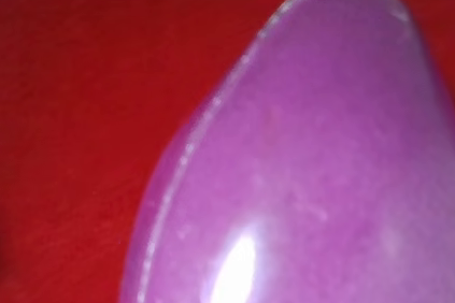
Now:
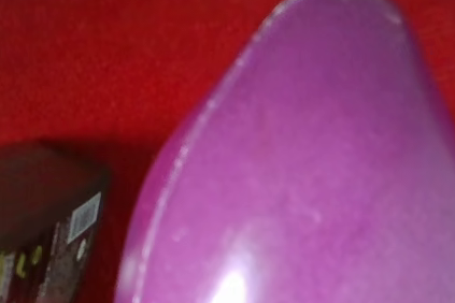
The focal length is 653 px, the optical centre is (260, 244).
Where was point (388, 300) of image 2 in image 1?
moved
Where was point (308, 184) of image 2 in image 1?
moved
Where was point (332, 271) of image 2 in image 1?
moved
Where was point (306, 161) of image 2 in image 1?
moved
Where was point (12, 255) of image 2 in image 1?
hidden
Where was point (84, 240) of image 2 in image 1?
hidden
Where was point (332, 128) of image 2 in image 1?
moved
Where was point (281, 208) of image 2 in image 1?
moved
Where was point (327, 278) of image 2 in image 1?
moved
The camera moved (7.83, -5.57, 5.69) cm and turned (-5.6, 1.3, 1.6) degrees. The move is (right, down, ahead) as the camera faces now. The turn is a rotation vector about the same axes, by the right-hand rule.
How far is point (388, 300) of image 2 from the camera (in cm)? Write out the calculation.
Match in image 1: it moved, so can't triangulate
Depth by eye ≈ 7.0 cm
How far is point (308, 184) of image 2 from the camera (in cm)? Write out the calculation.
Match in image 1: it moved, so can't triangulate
Depth by eye ≈ 6.9 cm
